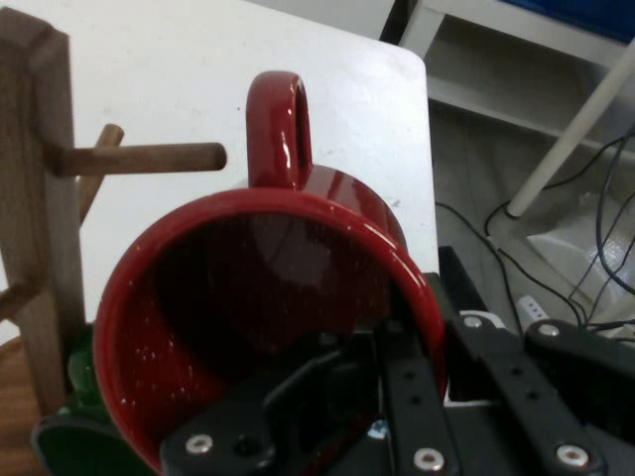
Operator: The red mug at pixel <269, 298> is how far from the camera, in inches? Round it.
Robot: I'd estimate 9 in.
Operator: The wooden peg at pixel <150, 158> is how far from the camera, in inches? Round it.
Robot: I'd estimate 8 in.
